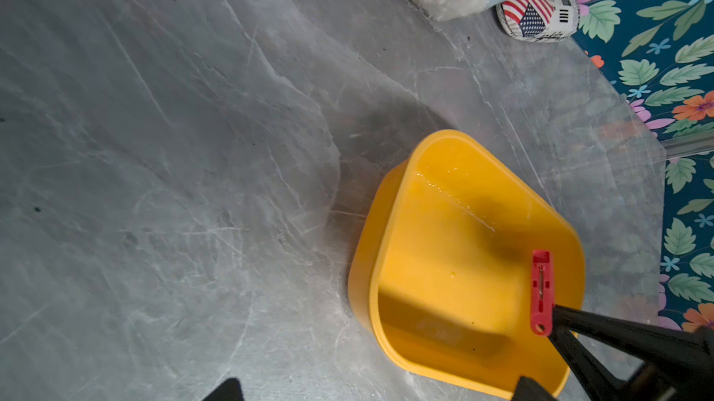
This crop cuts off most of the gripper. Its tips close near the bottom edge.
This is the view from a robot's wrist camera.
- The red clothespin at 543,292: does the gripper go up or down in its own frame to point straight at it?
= down
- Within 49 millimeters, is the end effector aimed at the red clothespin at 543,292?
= No.
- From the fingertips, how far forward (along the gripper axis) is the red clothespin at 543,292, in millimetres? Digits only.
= 91
